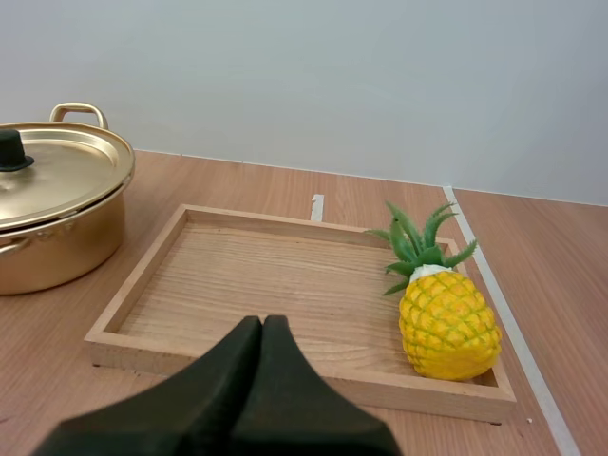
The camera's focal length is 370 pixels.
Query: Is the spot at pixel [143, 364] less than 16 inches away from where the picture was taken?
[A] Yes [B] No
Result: A
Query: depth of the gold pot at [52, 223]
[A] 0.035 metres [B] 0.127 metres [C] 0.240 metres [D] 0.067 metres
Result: C
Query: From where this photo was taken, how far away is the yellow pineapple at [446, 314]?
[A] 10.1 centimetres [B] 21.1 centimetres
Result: B
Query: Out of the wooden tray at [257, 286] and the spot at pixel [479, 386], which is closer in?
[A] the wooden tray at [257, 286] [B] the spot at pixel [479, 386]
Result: B
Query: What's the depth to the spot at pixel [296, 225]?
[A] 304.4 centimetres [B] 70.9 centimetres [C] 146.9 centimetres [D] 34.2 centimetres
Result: D
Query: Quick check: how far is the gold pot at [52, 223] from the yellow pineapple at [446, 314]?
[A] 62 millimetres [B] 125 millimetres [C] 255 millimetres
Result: C
